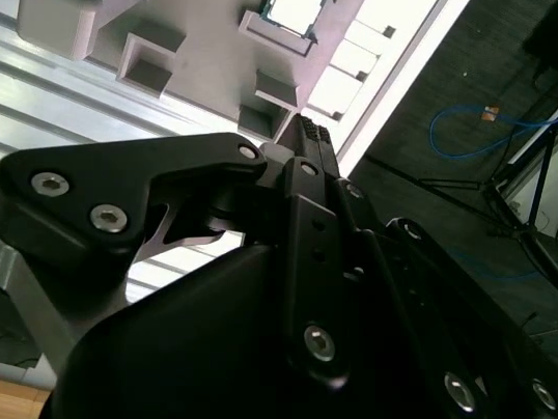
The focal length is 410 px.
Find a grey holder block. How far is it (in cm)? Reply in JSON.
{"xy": [152, 45], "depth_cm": 27.5}
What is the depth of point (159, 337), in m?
0.060
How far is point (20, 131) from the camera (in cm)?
36.1
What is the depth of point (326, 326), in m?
0.068
